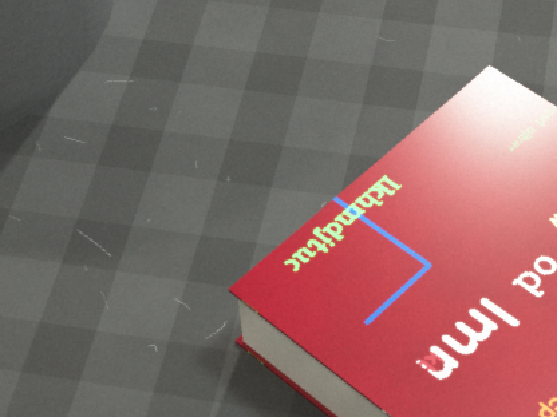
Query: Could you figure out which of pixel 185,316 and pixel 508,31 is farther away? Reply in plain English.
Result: It's pixel 508,31.
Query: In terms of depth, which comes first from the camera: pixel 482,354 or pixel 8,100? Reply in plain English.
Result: The nearer one is pixel 482,354.
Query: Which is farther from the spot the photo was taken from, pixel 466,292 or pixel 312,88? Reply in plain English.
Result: Pixel 312,88.
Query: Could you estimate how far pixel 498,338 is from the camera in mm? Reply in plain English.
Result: I'd say 401 millimetres.
